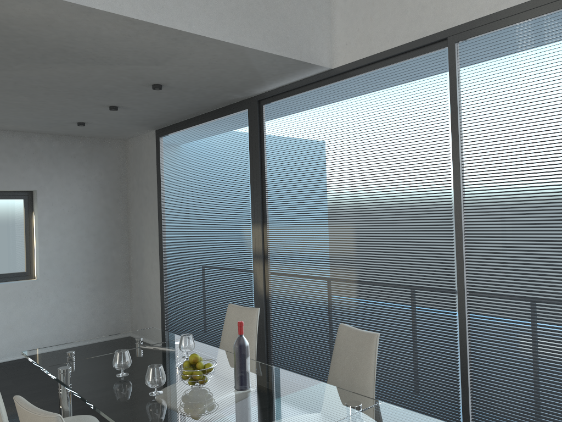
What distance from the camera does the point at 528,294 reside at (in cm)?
269

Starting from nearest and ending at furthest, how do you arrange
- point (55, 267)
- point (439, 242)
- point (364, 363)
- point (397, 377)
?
point (364, 363) < point (439, 242) < point (397, 377) < point (55, 267)

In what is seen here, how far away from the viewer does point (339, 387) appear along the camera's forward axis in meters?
2.56

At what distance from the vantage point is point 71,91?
13.7 ft

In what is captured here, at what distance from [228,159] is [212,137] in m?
0.36

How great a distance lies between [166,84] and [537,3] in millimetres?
2730

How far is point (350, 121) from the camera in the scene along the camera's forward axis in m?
3.68

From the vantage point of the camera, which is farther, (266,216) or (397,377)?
(266,216)

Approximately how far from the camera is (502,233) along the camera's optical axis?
2.80 meters

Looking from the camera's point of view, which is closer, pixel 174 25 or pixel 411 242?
pixel 174 25

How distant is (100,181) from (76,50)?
3511mm

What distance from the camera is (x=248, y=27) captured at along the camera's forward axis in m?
3.25

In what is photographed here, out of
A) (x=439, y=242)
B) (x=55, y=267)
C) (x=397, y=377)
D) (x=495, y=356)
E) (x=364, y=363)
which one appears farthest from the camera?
(x=55, y=267)

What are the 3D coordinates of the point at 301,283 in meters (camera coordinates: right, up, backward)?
(0.17, -0.61, -4.09)

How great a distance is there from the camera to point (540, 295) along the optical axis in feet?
8.67

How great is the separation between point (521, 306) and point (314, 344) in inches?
68.1

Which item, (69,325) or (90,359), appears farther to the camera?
(69,325)

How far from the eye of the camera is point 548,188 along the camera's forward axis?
8.55ft

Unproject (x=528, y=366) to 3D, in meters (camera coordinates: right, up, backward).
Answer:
(1.37, -0.86, -2.70)

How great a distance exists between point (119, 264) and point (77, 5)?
460cm

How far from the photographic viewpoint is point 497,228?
2820 mm

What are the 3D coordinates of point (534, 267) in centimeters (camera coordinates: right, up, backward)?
(139, -31, -267)

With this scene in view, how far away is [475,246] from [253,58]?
1.96 meters
